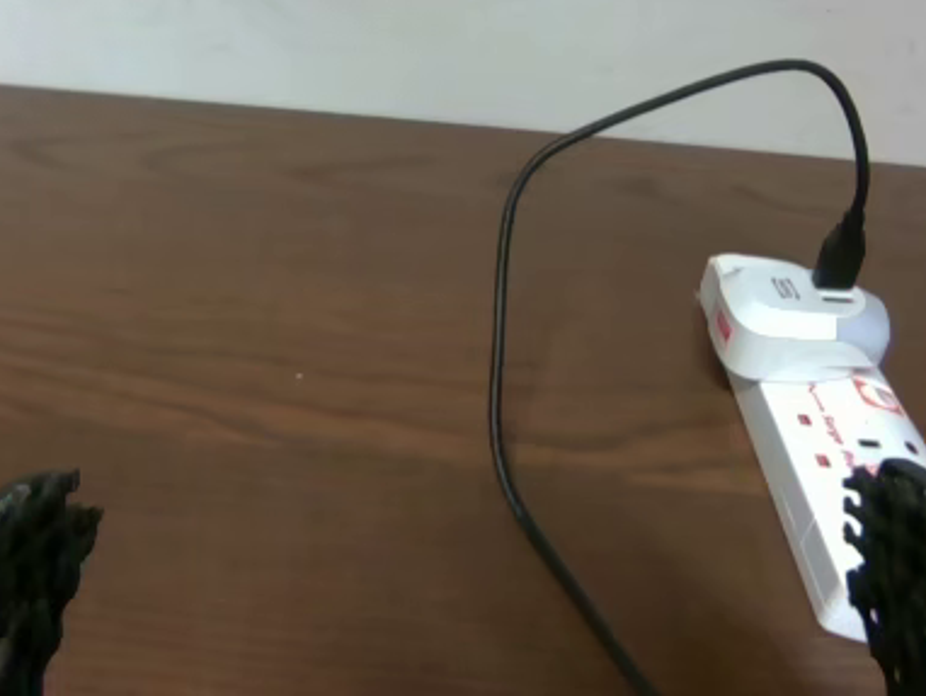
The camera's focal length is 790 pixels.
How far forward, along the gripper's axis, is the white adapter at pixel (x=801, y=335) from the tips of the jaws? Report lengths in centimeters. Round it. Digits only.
21
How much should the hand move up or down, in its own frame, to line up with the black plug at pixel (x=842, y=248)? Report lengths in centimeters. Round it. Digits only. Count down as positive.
7
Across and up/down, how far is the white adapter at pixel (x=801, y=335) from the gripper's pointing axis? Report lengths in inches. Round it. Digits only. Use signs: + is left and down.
(-6, 4)
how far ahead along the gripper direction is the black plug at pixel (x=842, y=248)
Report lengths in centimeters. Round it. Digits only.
24
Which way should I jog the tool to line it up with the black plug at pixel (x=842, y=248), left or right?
right
